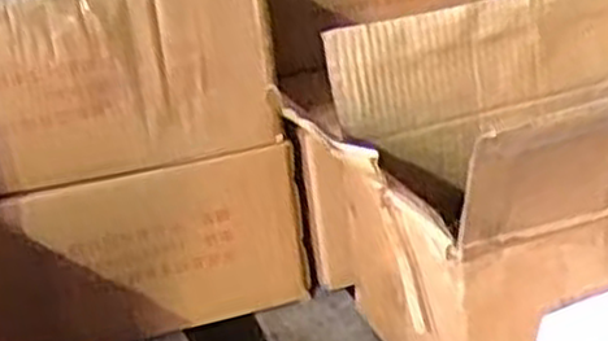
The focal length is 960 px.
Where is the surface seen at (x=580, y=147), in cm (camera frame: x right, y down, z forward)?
(17.7, -1.5, 62.3)

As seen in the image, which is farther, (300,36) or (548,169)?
(300,36)

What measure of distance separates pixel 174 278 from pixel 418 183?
0.783ft

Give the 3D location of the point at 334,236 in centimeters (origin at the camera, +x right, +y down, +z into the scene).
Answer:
(2.8, 6.2, 90.2)

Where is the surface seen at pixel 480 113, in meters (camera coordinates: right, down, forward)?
(0.157, -0.051, 0.861)

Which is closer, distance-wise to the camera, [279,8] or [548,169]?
[548,169]

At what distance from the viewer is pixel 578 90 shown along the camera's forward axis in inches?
34.94

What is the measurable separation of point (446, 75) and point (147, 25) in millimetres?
262

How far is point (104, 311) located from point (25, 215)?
0.384ft

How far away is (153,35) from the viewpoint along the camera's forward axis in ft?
2.68

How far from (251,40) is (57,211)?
22.6 cm

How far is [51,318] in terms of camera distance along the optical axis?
33.86 inches

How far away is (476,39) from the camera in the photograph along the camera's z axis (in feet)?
2.75

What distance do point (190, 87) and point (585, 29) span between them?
361 millimetres

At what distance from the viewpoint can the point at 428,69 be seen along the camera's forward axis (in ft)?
2.74

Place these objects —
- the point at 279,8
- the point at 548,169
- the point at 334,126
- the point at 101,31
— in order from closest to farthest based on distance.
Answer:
the point at 548,169 < the point at 101,31 < the point at 334,126 < the point at 279,8

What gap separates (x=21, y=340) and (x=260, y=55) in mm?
331

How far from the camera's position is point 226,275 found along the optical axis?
2.962 feet

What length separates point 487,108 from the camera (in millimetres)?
862

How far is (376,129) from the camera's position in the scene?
0.84 m

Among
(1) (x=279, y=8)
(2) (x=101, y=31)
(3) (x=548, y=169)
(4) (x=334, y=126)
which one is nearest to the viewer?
(3) (x=548, y=169)

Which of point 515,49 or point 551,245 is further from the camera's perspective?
point 515,49

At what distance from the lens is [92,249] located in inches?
33.52
